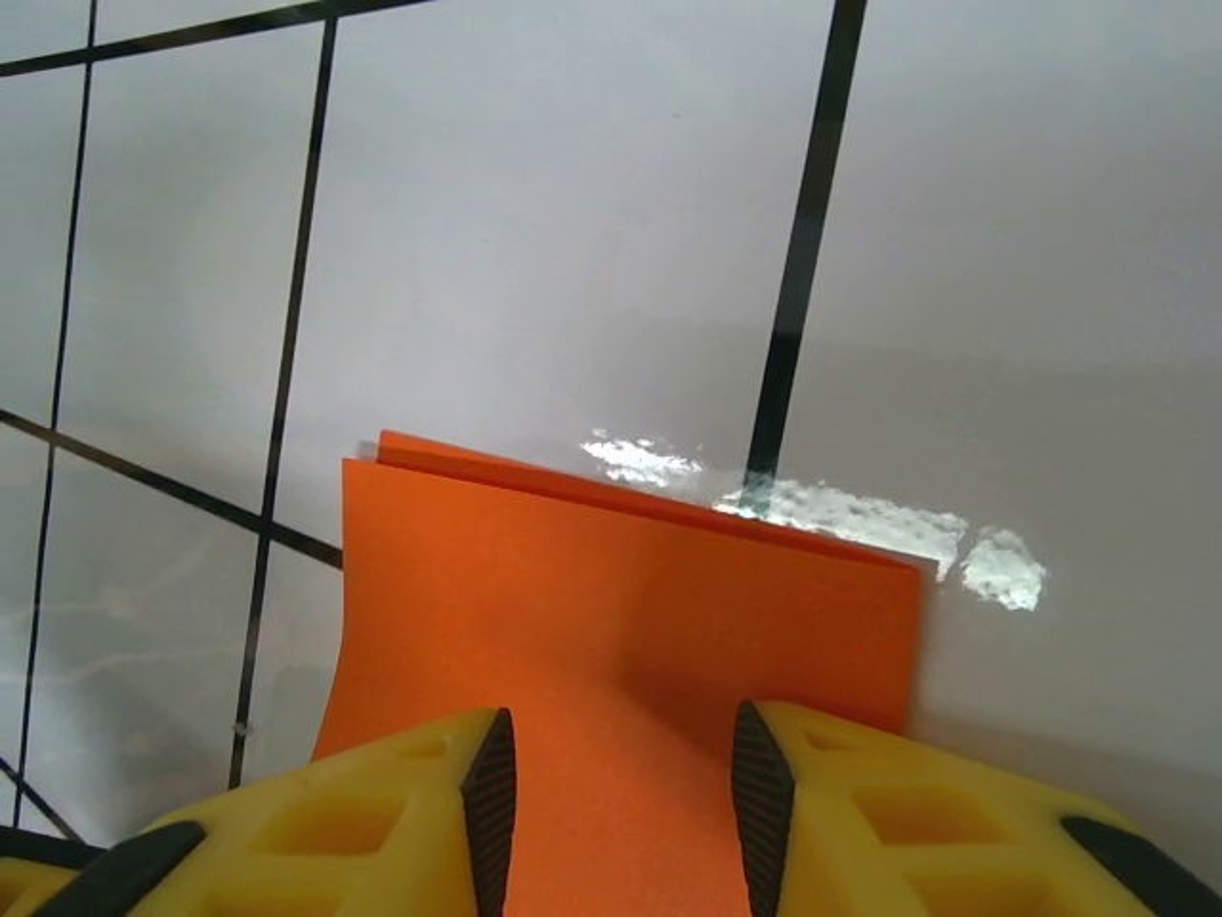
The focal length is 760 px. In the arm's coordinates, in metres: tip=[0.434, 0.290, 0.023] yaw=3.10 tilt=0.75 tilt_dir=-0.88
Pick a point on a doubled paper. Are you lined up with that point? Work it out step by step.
Doubled paper: pixel (631, 612)
Where the gripper would land if it went straight down: (660, 728)
Offset right in the picture ≈ -0.004 m
Offset up in the picture ≈ 0.015 m
Picture right, in the arm's axes = (cos(yaw), sin(yaw)) = (cos(3.10), sin(3.10)) = (-0.999, 0.042)
Picture up, in the arm's axes = (-sin(yaw), cos(yaw)) = (-0.042, -0.999)
Move = offset right * picture right + offset up * picture up = -0.004 * (-0.999, 0.042) + 0.015 * (-0.042, -0.999) = (0.003, -0.015) m
Target = tip + move = (0.434, 0.290) + (0.003, -0.015) = (0.437, 0.275) m
Length of the move = sqrt(0.003^2 + (-0.015)^2) = 0.015 m
Lined up (within 0.02 m)? 0.015 < 0.02, so yes
